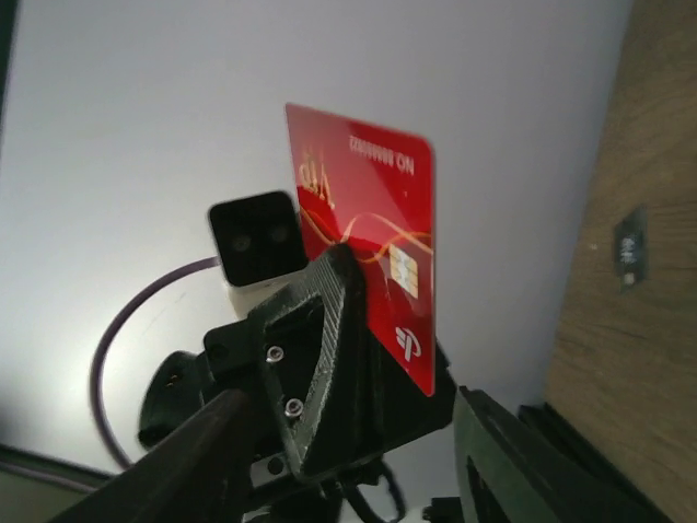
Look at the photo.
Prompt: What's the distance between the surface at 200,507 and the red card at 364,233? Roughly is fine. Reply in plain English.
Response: Roughly 62 mm.

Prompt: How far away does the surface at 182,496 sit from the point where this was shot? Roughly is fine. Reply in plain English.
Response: About 66 mm from the camera.

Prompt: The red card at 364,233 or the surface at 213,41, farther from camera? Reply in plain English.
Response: Probably the surface at 213,41.

